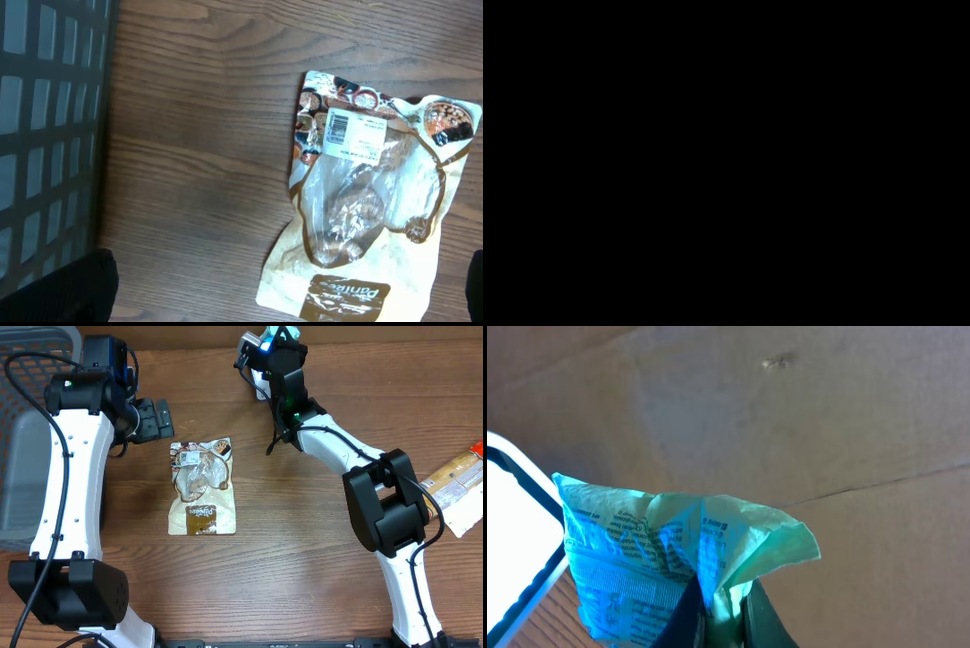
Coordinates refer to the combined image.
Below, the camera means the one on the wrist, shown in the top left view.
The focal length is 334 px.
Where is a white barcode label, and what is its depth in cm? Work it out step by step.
Location: (353, 135)
Endpoints: (325, 130), (383, 143)
Span in the image = sqrt((383 - 325)^2 + (143 - 130)^2) = 59 px
Physical span: about 4.9 cm
Distance = focal length * physical span / span in the image = 334 * 4.9 / 59 = 27.7 cm
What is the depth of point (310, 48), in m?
0.29
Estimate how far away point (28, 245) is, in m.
0.19
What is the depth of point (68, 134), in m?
0.22
